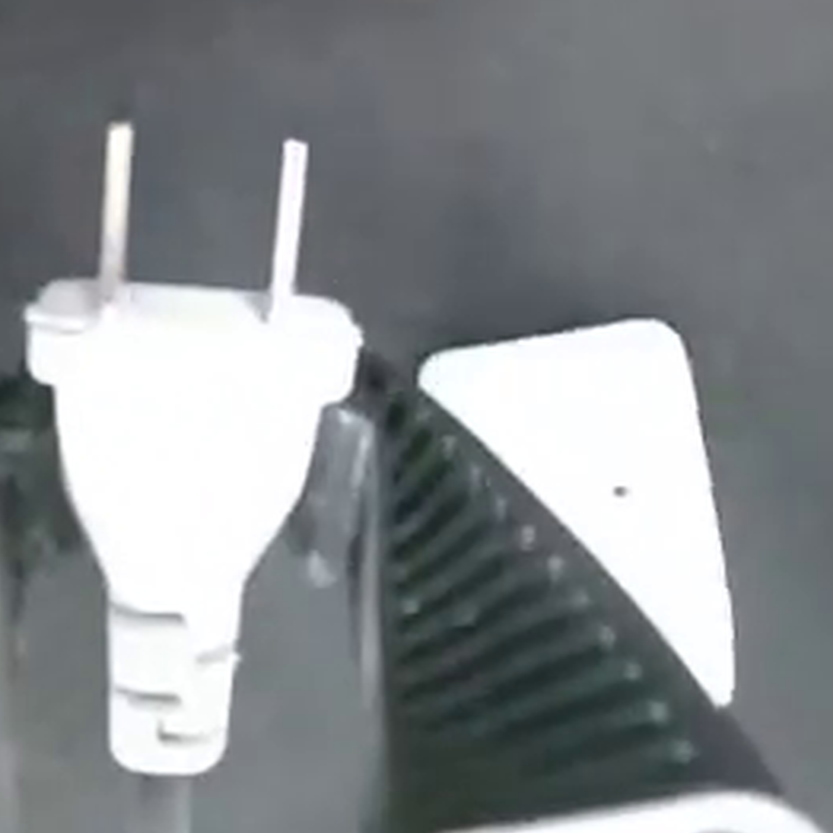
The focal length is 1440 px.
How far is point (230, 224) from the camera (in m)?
0.162
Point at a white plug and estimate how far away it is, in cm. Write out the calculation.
Location: (195, 389)
Edges: (57, 401), (303, 488)
Apparent span = sqrt((303 - 57)^2 + (488 - 401)^2) = 261 px
Actual span: about 2.1 cm
Distance = focal length * actual span / apparent span = 1440 * 2.1 / 261 = 11.6 cm
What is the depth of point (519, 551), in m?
0.105
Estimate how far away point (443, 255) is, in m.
0.162
